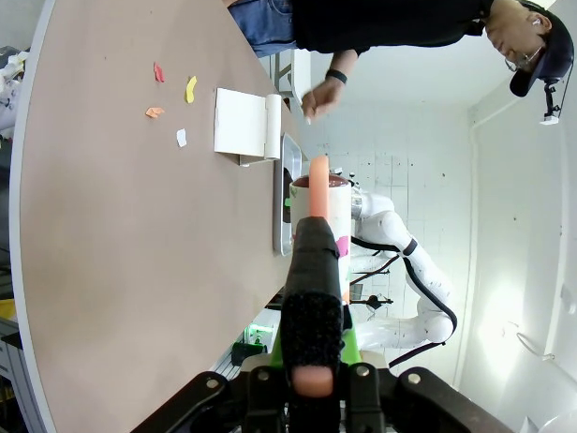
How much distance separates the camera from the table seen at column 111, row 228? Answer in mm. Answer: I'd estimate 272 mm.
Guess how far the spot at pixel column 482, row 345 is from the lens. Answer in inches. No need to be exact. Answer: The camera is 118 in from the spot at pixel column 482, row 345.
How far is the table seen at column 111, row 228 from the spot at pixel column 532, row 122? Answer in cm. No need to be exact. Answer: They're about 302 cm apart.
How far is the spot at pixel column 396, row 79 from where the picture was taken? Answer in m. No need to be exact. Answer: I'd say 3.50 m.
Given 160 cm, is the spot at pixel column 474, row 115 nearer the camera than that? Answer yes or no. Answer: No.
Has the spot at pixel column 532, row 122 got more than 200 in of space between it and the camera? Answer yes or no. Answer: No.
